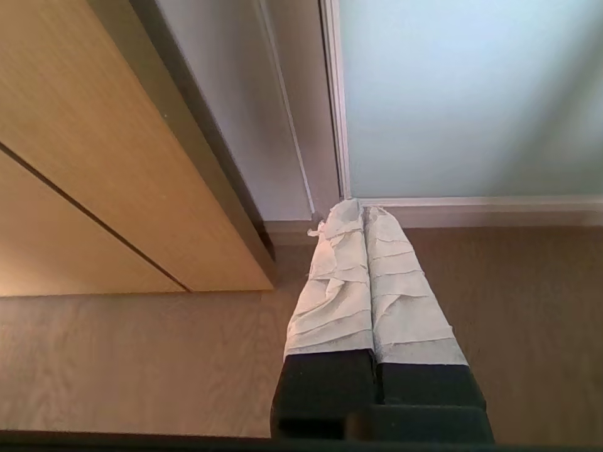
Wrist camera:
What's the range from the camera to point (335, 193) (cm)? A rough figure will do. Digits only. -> 65
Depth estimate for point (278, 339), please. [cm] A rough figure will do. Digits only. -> 68
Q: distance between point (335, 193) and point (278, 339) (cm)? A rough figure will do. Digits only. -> 26
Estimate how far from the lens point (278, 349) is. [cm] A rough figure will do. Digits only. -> 67
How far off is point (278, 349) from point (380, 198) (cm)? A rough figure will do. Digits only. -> 31
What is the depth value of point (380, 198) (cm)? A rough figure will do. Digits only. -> 70
